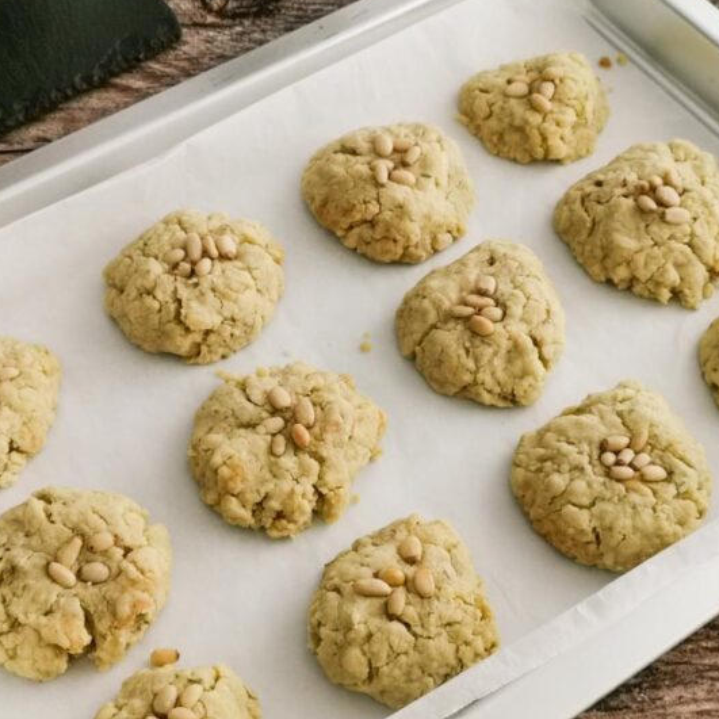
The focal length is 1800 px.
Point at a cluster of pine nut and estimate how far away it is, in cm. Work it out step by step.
Location: (398, 578)
Opposite edges: (363, 597), (421, 561)
Span in the image = √((421 − 363)² + (597 − 561)²) = 68 px
Physical span ≈ 2.1 cm
Distance from the camera = focal length × physical span / span in the image = 1800 × 2.1 / 68 = 55.6 cm
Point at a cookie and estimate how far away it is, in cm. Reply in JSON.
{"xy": [65, 581], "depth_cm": 56.1}
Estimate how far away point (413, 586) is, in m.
0.562
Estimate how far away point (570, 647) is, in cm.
53.9
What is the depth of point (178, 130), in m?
0.679
